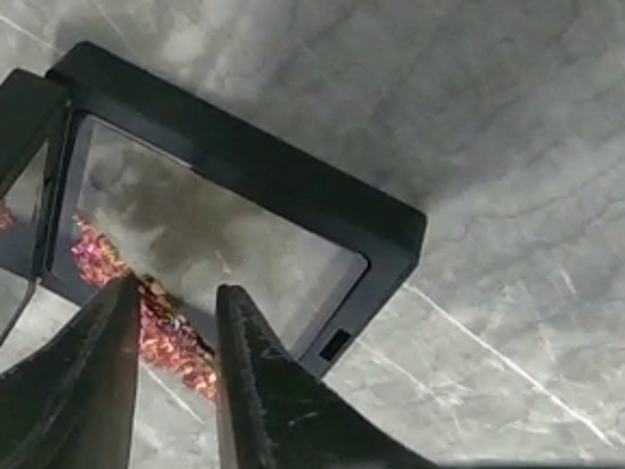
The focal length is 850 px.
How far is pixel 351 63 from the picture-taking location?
5.09 inches

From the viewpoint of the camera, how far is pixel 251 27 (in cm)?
13.0

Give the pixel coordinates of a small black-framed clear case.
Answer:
[236,158]

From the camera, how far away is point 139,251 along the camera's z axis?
185 millimetres

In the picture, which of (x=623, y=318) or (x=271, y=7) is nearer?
(x=271, y=7)

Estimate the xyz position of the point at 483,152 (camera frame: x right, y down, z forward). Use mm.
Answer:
(26, -13, 134)

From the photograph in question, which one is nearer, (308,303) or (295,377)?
(295,377)

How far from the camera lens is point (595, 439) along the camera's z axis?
7.04 inches

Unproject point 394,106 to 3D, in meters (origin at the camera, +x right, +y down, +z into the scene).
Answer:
(0.012, -0.020, 0.132)

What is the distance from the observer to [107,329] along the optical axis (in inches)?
4.39

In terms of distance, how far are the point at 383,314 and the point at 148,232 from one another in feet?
0.170

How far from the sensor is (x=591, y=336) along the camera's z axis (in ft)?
0.513

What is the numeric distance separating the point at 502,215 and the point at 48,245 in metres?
0.095

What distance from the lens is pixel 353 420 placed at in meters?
0.087

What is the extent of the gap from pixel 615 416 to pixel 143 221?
100 mm

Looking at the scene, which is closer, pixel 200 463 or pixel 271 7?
pixel 271 7

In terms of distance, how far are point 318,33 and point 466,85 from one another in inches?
0.90

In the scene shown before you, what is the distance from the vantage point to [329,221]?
144 mm
